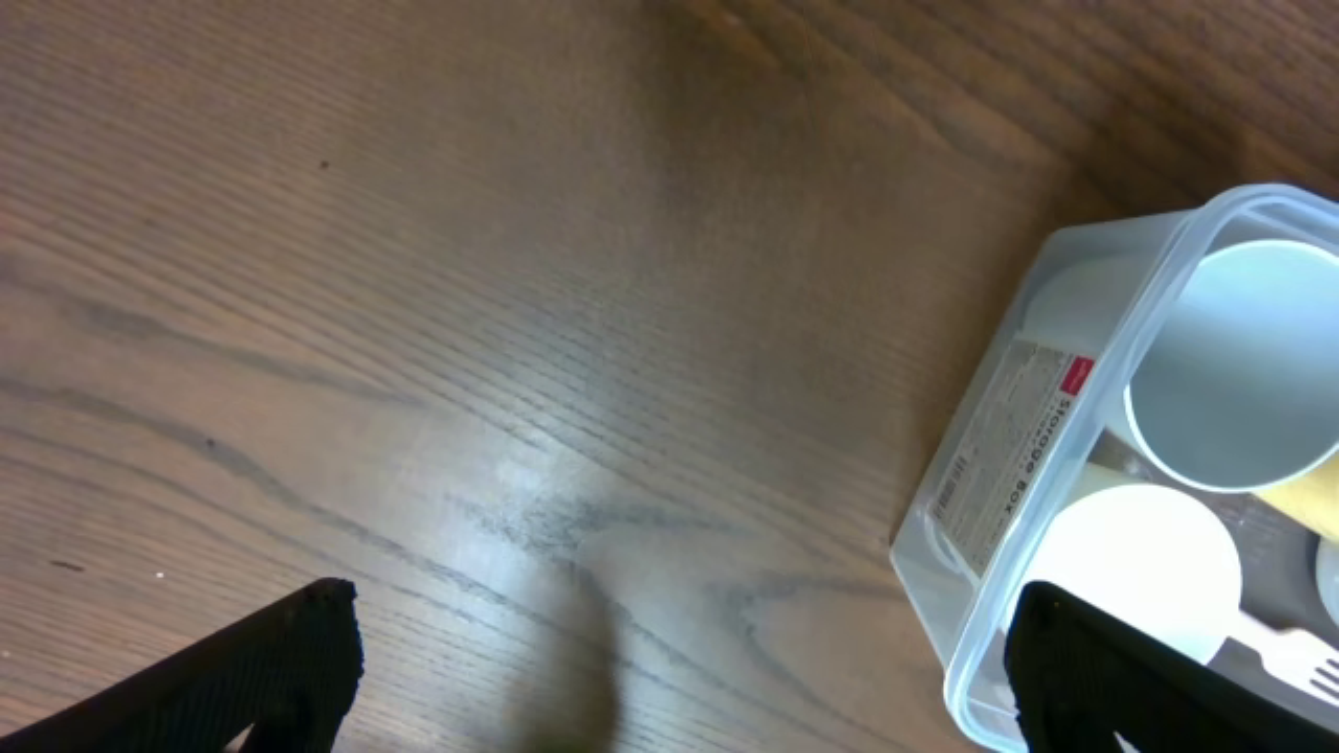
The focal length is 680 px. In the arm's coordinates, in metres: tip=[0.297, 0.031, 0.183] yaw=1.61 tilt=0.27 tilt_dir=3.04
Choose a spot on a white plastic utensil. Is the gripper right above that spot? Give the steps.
White plastic utensil: at (1300, 657)
Where the gripper would land: (656, 370)
Offset right in the image ≈ 0.296 m
Offset up in the image ≈ -0.132 m
Image right, in the arm's axes = (cos(yaw), sin(yaw)) = (cos(1.61), sin(1.61)) = (-0.039, 0.999)
Image up, in the arm's axes = (-sin(yaw), cos(yaw)) = (-0.999, -0.039)
Move = offset right * image right + offset up * image up = 0.296 * (-0.039, 0.999) + (-0.132) * (-0.999, -0.039) = (0.120, 0.301) m
New position = tip + move = (0.297, 0.031) + (0.120, 0.301) = (0.417, 0.332) m
Distance to move = sqrt(0.120^2 + 0.301^2) = 0.324 m
Lined up (within 0.02 m)? 0.324 >= 0.02, so no
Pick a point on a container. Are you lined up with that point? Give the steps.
Container: at (1057, 367)
Where the gripper would land: (656, 370)
Offset right in the image ≈ 0.132 m
Offset up in the image ≈ 0.013 m
Image right, in the arm's axes = (cos(yaw), sin(yaw)) = (cos(1.61), sin(1.61)) = (-0.039, 0.999)
Image up, in the arm's axes = (-sin(yaw), cos(yaw)) = (-0.999, -0.039)
Move = offset right * image right + offset up * image up = 0.132 * (-0.039, 0.999) + 0.013 * (-0.999, -0.039) = (-0.018, 0.131) m
New position = tip + move = (0.297, 0.031) + (-0.018, 0.131) = (0.279, 0.162) m
Distance to move = sqrt((-0.018)^2 + 0.131^2) = 0.132 m
Lined up (within 0.02 m)? 0.132 >= 0.02, so no
